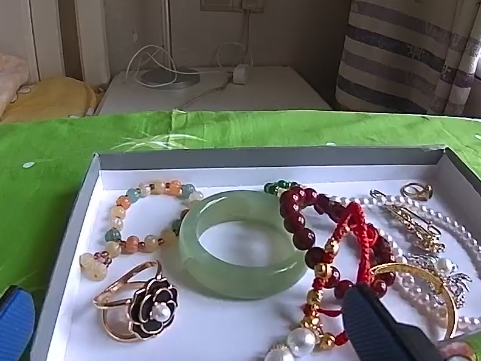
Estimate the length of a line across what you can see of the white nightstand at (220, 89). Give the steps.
Real size ≈ 51.1 cm
Edge pixels: (106, 92), (311, 87)
Size in the image = √((311 - 106)² + (92 - 87)²) = 205 px
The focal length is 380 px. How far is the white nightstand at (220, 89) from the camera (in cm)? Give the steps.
Distance = focal length × real size / size in the image = 380 × 51.1 / 205 = 94.7 cm
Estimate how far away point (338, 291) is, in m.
0.177
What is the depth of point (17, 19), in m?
0.887
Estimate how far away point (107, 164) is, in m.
0.267
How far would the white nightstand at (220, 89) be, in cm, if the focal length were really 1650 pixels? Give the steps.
Distance = focal length × real size / size in the image = 1650 × 51.1 / 205 = 411.3 cm
